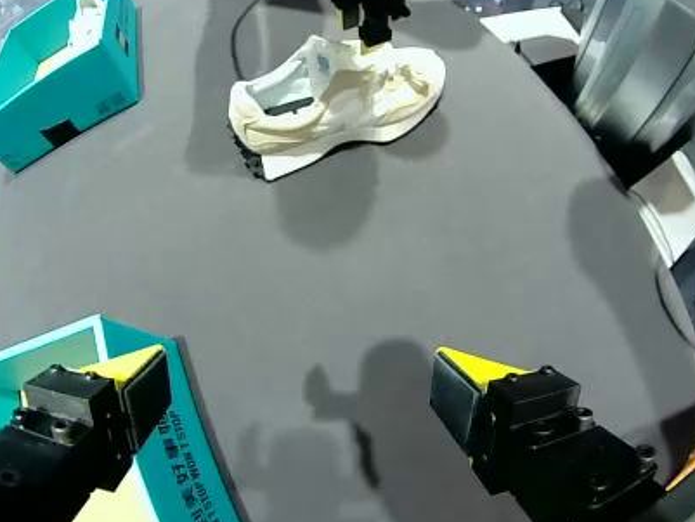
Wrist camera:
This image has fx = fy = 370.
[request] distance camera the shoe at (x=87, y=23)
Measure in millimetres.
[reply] Approximately 429 mm.
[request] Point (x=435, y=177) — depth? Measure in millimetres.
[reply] I'd estimate 425 mm.
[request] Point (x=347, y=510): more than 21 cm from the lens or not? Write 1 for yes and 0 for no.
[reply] 1
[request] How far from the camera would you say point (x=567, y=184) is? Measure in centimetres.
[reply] The depth is 41.8 cm.
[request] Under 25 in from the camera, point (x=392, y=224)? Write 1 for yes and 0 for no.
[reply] 1
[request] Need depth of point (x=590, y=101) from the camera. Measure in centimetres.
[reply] It's roughly 65.6 cm from the lens.
